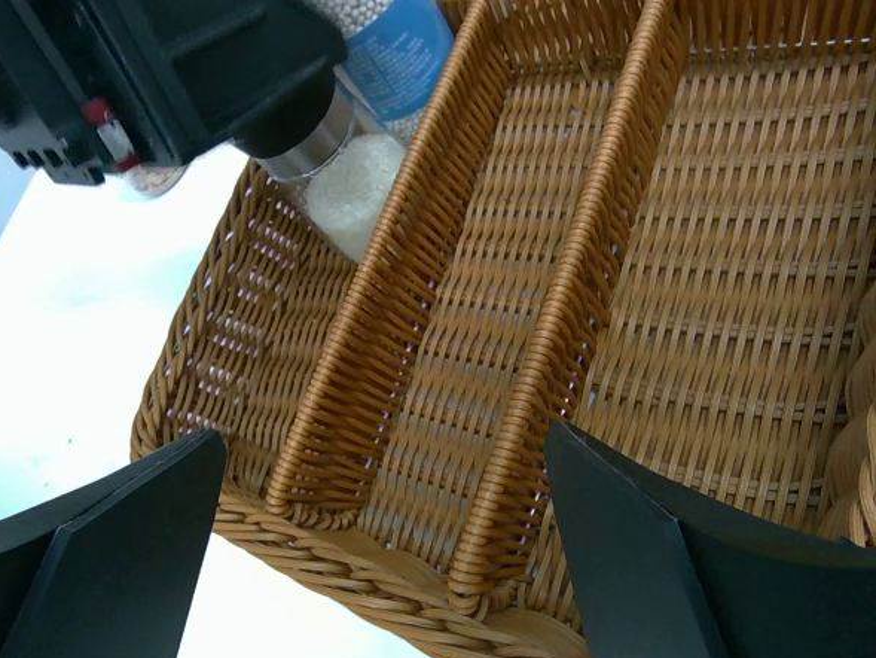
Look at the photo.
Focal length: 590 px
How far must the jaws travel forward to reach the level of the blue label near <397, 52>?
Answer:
18.5 centimetres
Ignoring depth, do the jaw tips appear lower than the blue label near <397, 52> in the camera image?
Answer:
Yes
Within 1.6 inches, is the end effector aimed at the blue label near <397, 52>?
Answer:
Yes
